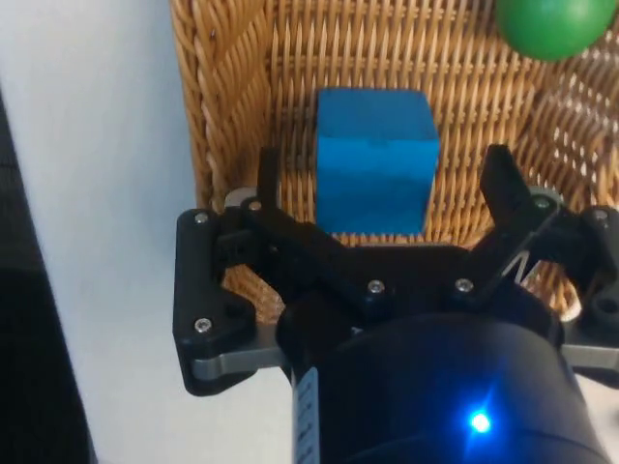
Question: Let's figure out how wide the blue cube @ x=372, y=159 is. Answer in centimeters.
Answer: about 4.9 centimetres

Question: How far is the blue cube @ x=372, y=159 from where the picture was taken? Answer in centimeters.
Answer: about 23.7 centimetres

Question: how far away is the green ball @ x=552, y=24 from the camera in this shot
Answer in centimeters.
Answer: about 21.9 centimetres

